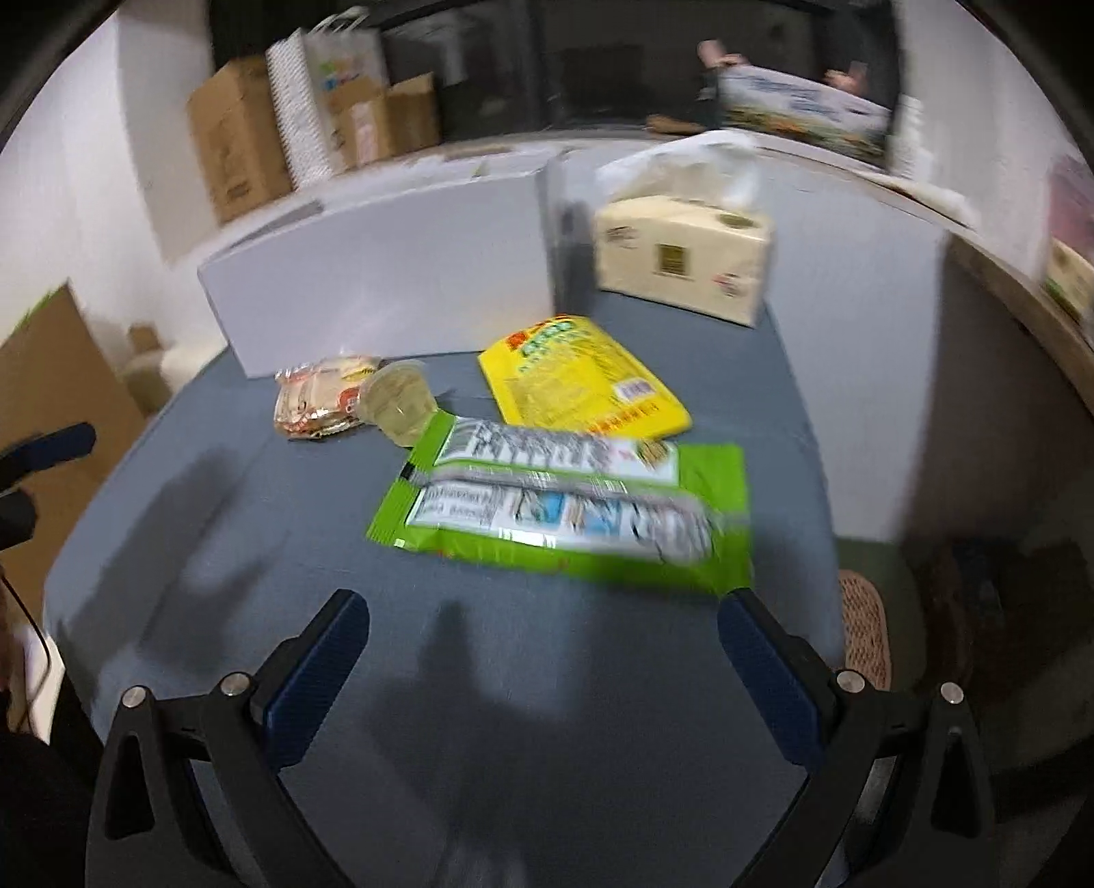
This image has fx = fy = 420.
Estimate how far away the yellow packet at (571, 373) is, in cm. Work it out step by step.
Real size ≈ 11.4 cm
Edge pixels: (480, 363), (663, 383)
Size in the image = √((663 - 480)² + (383 - 363)²) = 184 px
Distance from the camera = focal length · real size / size in the image = 420 · 11.4 / 184 = 26.0 cm
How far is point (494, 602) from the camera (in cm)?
17.2
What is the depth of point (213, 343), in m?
0.736
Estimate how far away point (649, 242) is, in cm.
27.5
